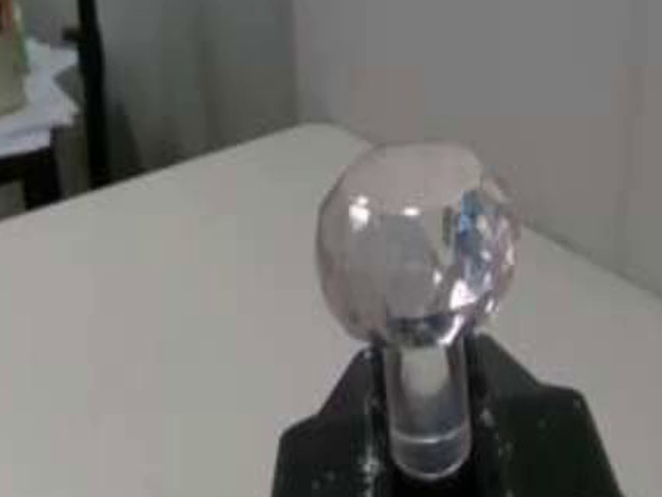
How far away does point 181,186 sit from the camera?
2.032 ft

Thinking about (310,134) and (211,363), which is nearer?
(211,363)

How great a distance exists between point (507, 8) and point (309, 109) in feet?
0.910

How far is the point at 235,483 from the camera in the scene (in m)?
0.357

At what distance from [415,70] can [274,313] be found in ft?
0.655

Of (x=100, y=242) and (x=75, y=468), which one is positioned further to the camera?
(x=100, y=242)

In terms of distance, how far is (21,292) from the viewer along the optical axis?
503 mm

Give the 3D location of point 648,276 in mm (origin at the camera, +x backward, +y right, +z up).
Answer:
(-442, 192, -13)

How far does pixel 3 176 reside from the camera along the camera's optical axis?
0.831 meters

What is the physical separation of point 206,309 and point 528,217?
0.722 ft

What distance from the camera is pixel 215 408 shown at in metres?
0.400

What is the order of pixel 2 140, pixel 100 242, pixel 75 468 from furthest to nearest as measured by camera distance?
pixel 2 140 > pixel 100 242 > pixel 75 468

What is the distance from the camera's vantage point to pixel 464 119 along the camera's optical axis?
54.4 centimetres

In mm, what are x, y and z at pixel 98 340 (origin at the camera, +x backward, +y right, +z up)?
(-454, -135, -41)

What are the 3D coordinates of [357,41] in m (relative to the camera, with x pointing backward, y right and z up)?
(-0.634, 0.023, 0.129)

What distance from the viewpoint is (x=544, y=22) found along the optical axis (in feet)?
1.522

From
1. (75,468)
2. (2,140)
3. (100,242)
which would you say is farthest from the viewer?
(2,140)

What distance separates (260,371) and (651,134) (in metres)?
0.244

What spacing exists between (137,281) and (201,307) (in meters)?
0.057

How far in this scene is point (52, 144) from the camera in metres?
0.866

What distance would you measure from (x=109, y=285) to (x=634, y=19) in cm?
34.4

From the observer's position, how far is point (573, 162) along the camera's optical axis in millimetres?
471
